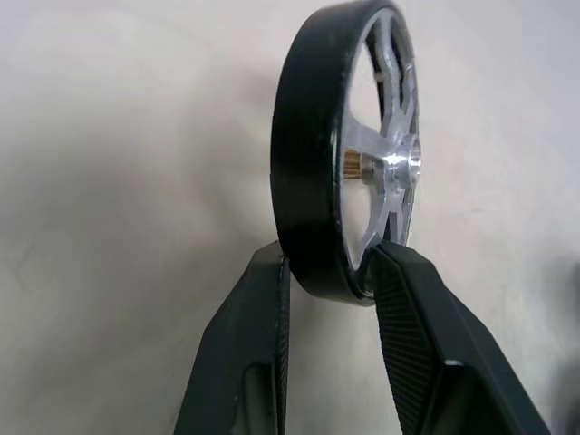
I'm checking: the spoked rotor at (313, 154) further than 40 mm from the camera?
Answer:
Yes
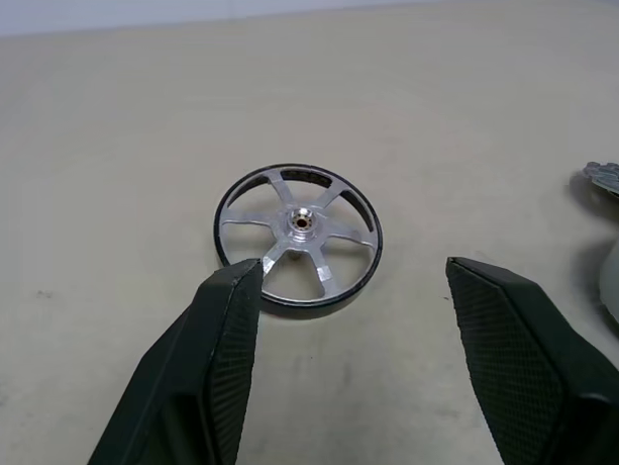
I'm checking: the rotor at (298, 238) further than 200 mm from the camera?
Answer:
No
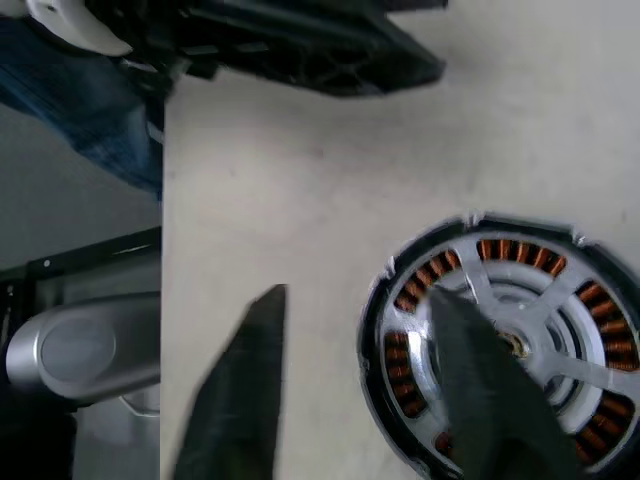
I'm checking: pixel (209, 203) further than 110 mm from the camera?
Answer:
Yes
